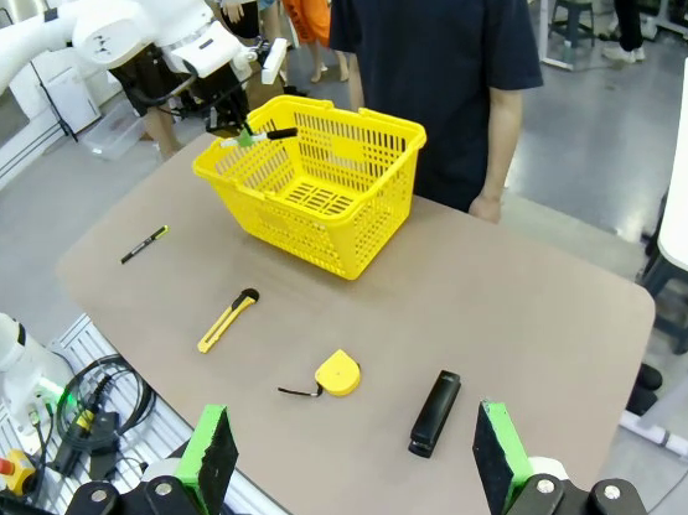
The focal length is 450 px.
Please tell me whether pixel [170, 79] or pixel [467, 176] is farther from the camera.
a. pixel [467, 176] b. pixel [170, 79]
b. pixel [170, 79]
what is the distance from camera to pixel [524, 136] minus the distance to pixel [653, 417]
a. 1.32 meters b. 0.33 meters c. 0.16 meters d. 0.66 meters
a. 1.32 meters
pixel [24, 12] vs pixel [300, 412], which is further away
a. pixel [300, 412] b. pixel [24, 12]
b. pixel [24, 12]
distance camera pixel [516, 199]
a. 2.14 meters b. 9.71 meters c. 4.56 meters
a. 2.14 meters
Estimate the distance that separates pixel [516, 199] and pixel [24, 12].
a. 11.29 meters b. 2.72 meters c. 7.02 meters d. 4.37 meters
d. 4.37 meters
